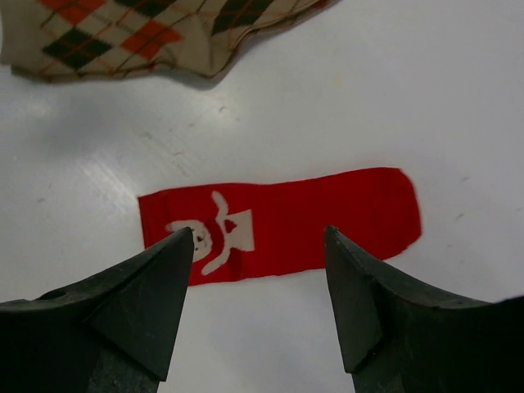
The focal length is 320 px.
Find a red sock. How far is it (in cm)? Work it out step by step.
Position in the image: (254, 229)
Endpoints: (145, 241), (419, 210)
Apparent size = sqrt((419 - 145)^2 + (241 - 210)^2) = 276 px
Actual size ≈ 24.4 cm
Depth = focal length * actual size / apparent size = 320 * 24.4 / 276 = 28.3 cm
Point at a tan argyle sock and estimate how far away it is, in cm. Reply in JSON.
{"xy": [57, 40], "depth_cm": 26.4}
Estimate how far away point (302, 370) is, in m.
0.296
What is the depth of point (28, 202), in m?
0.275
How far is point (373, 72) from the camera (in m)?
0.293
